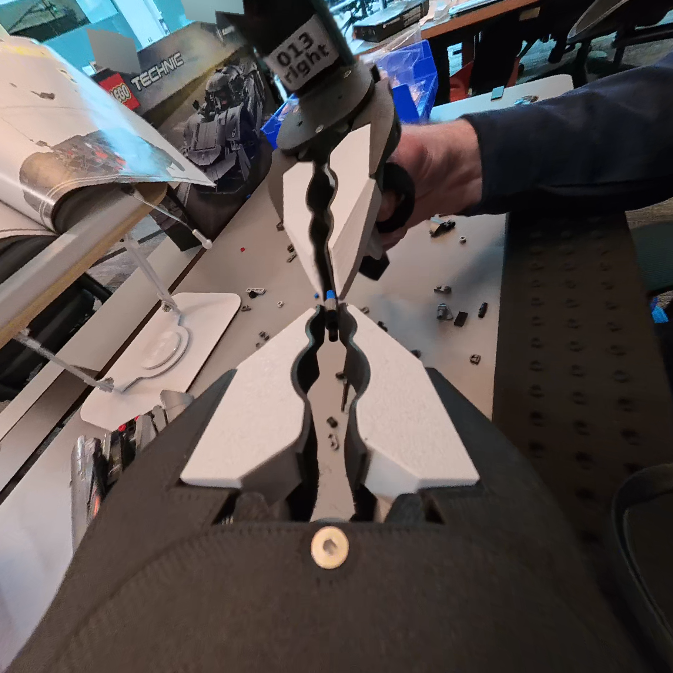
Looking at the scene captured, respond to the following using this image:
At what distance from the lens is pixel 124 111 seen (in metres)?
0.375

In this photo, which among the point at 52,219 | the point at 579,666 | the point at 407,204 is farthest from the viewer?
the point at 52,219

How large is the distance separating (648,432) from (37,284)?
46.0 cm

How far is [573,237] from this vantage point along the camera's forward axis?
0.940 feet

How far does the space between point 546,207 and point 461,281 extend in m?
0.104

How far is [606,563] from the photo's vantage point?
0.153m

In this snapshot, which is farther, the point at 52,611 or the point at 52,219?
the point at 52,219

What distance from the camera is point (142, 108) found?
1.499 ft

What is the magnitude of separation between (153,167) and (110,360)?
291 mm

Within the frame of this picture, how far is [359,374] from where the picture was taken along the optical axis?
0.098 metres

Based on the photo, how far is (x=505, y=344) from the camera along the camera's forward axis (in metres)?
0.250

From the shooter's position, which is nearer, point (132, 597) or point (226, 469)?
point (132, 597)

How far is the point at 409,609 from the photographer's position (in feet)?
0.138

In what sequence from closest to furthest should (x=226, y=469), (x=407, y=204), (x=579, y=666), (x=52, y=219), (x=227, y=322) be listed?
(x=579, y=666)
(x=226, y=469)
(x=407, y=204)
(x=52, y=219)
(x=227, y=322)

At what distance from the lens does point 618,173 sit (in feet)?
0.848

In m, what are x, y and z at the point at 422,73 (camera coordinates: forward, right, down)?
(0.588, 0.166, -0.507)

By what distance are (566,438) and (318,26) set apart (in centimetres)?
28.6

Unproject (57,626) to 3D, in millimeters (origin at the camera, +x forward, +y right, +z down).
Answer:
(43, -41, 43)

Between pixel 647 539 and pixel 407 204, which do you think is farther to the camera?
pixel 407 204

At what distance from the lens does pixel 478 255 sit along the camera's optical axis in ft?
1.114

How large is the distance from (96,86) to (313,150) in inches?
14.97

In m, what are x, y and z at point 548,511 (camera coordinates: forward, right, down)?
(0.058, 0.041, 0.034)

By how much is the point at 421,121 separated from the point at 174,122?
1.355 ft
